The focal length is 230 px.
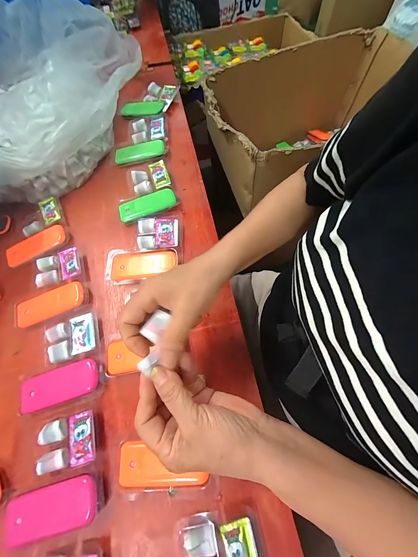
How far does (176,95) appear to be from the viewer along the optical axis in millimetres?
544

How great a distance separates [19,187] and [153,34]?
0.620 meters

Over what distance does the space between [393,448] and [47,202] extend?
0.574 m

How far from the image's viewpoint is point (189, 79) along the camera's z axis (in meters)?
0.715

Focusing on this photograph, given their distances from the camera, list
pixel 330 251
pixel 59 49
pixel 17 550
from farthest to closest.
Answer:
pixel 59 49
pixel 17 550
pixel 330 251

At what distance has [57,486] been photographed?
25.9 centimetres

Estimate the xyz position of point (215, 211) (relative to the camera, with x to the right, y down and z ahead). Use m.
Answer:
(0.030, -0.309, 1.067)

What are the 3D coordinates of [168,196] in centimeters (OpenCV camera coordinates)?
(-7.5, -14.9, 42.1)

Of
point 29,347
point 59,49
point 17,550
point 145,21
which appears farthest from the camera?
point 145,21

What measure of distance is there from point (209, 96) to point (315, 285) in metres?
0.577

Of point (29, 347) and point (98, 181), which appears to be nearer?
point (29, 347)

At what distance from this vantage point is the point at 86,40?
0.457 meters

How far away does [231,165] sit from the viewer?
2.010ft

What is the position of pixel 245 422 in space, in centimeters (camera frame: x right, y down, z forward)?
(3.0, 11.8, 18.8)

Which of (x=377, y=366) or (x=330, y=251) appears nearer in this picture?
(x=377, y=366)

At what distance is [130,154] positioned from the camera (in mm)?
475

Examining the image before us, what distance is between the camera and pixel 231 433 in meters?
0.176

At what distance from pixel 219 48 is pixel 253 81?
337mm

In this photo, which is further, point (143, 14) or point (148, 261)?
point (143, 14)

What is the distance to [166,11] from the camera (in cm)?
77.2

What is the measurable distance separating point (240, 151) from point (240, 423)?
0.545 metres

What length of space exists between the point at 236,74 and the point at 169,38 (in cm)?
38.0

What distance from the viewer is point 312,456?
18.9 cm
